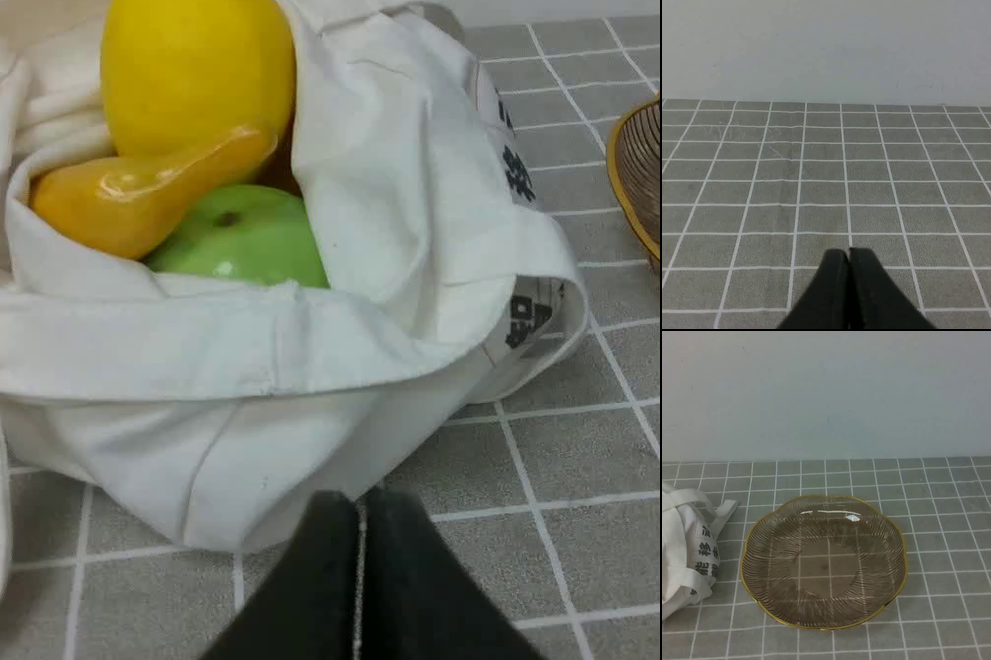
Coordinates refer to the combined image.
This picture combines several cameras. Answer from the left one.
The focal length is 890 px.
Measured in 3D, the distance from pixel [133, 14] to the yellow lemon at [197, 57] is 1 in.
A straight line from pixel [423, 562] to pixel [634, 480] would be 8 in long.
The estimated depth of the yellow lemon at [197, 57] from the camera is 10 in.
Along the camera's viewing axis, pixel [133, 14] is 10 in out.
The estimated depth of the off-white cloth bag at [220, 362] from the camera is 9 in.
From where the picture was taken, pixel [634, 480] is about 11 in away.
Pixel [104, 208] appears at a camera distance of 10 in.
